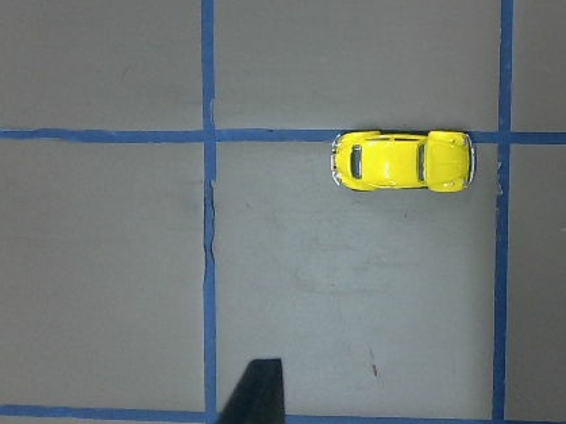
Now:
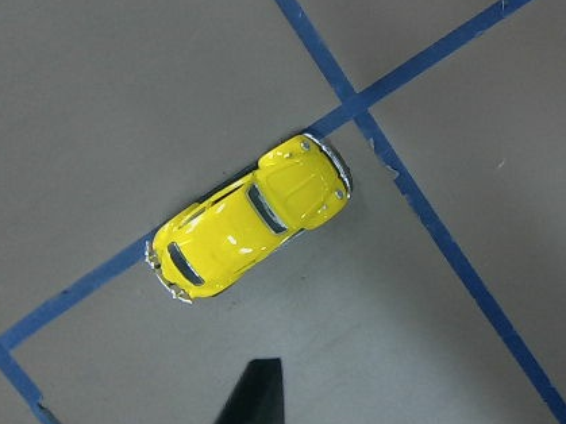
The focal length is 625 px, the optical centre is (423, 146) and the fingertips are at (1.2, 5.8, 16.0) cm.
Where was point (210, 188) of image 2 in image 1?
[391, 128]
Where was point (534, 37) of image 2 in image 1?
out of view
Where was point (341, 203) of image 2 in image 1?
[459, 187]
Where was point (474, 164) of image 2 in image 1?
[549, 218]
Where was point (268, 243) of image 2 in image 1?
[407, 182]
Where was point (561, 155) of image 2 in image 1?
out of view
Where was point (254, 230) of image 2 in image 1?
[408, 169]
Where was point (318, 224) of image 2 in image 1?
[437, 190]
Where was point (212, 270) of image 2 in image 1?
[367, 175]
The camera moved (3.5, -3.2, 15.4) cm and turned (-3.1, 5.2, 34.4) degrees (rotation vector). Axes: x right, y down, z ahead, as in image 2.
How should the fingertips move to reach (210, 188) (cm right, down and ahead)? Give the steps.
Same point in image 1: (391, 128)
Lens distortion: small
Corrected for the turn = (391, 128) rotated by (3.1, -5.2, -34.4) degrees = (322, 134)
Parallax in x = 322 - 210 = 112 px
Pixels from centre = 322 - 423 = -101 px
Depth = (focal length × move right - pixels from centre × move ahead) / parallax = (625 × 3.5 - (-101) × 15.4) / 112 = (2187.5 - (-1555.4)) / 112 = 3742.9 / 112 = 33.4 cm
Right of the camera = (x - centre x) × depth / focal length = (210 - 423) × 33.4 / 625 = -11.4 cm
Down from the camera = (y - centre y) × depth / focal length = (188 - 146) × 33.4 / 625 = 2.2 cm
Offset = (right, down, depth) - fingertips = (-11.4, 2.2, 33.4) - (1.2, 5.8, 16.0) = (-12.6, -3.6, 17.4) cm
Would the fingertips close on that exact spot? no
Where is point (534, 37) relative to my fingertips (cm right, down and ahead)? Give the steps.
Same point in image 1: out of view, so can't triangulate
Estimated depth ≈ 33.6 cm
Right of the camera = (x - centre x) × depth / focal length = (534 - 423) × 33.6 / 625 = 6.0 cm
Down from the camera = (y - centre y) × depth / focal length = (37 - 146) × 33.6 / 625 = -5.9 cm
Offset = (right, down, depth) - fingertips = (6.0, -5.9, 33.6) - (1.2, 5.8, 16.0) = (4.8, -11.7, 17.6) cm
Would the fingertips close on that exact spot? no
